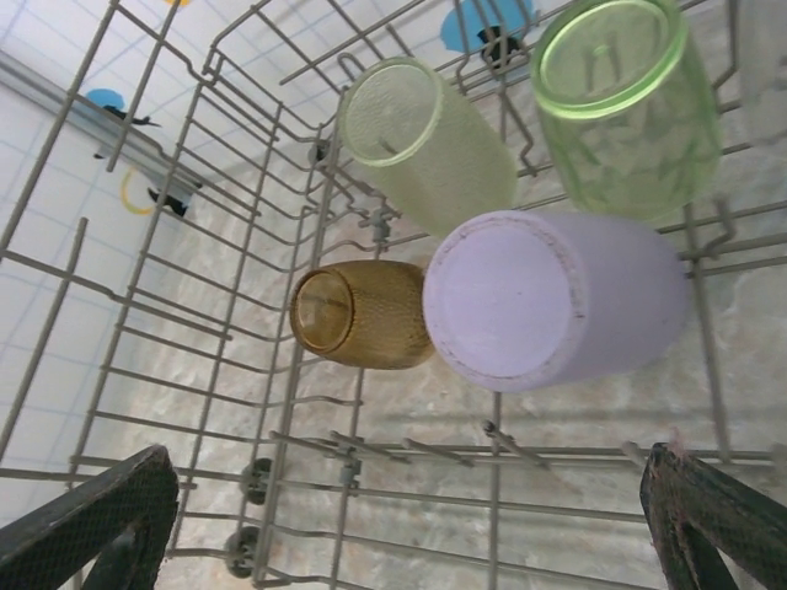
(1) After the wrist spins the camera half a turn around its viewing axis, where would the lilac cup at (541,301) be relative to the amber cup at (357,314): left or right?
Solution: Left
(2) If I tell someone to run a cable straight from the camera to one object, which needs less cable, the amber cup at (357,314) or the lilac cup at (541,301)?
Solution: The lilac cup
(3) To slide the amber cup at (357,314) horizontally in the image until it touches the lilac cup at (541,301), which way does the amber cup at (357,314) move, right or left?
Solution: Right
